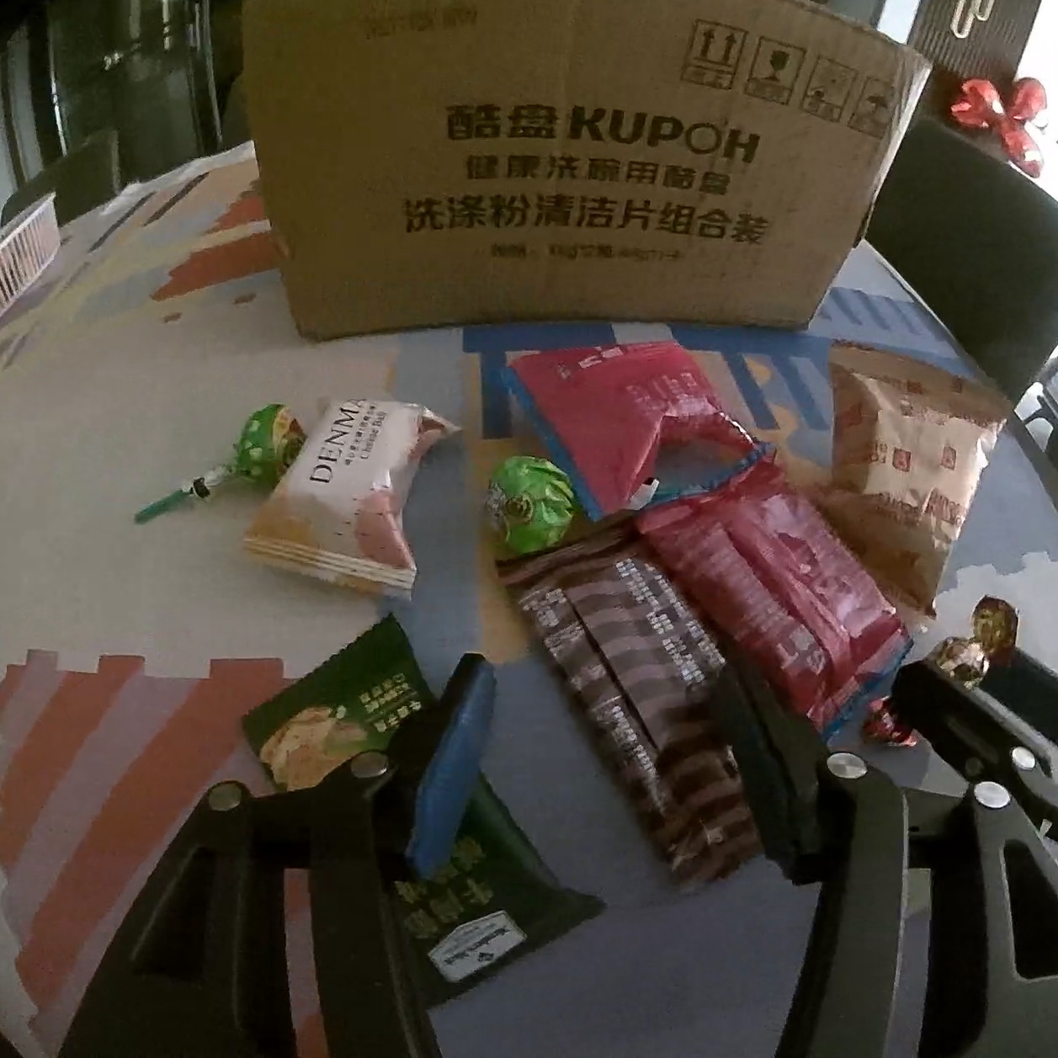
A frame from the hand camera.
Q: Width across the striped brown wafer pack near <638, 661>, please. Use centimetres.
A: 3.6
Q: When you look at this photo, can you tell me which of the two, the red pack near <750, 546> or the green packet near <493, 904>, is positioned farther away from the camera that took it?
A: red pack
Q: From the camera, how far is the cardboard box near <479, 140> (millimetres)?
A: 124
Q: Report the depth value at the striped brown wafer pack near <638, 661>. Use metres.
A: 0.124
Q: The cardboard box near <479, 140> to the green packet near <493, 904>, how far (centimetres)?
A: 20.5
